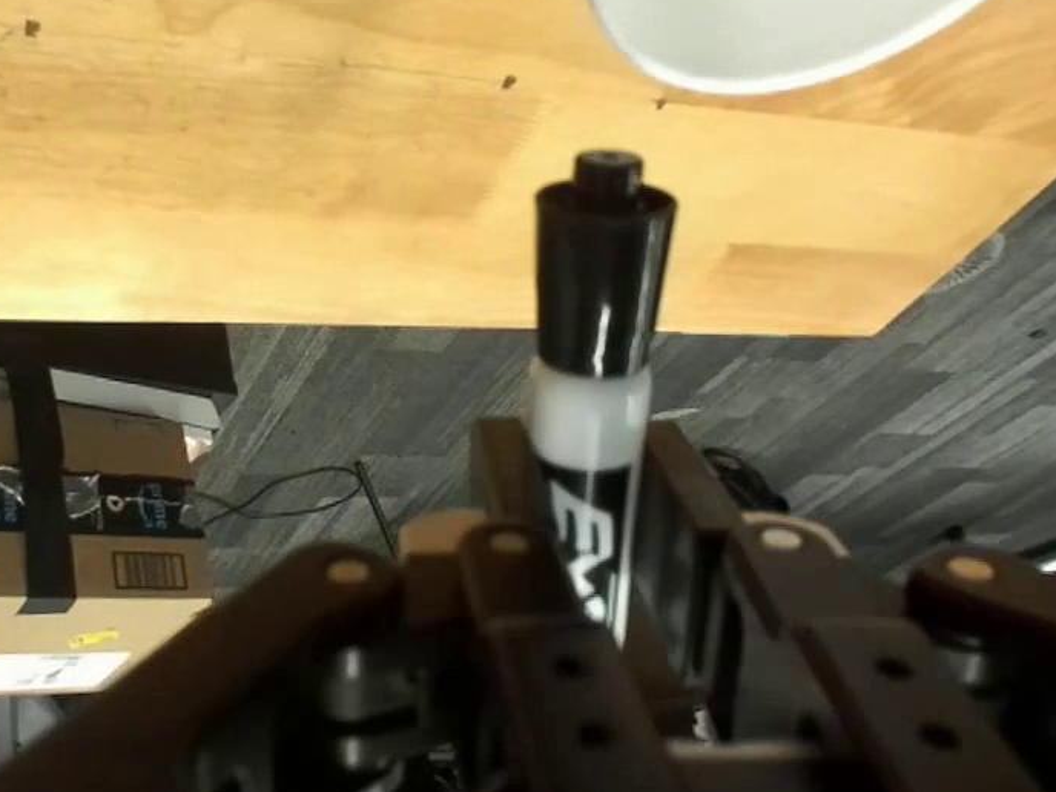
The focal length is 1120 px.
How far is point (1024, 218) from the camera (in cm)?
230.6
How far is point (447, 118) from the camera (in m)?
0.403
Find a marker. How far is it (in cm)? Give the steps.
Position in the image: (600, 209)
Opposite edges: (531, 386), (650, 399)
Apparent size = √((650 − 531)² + (399 − 386)²) = 120 px
True size ≈ 1.6 cm
Depth = focal length × true size ÷ apparent size = 1120 × 1.6 ÷ 120 = 14.9 cm
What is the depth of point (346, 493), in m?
2.705
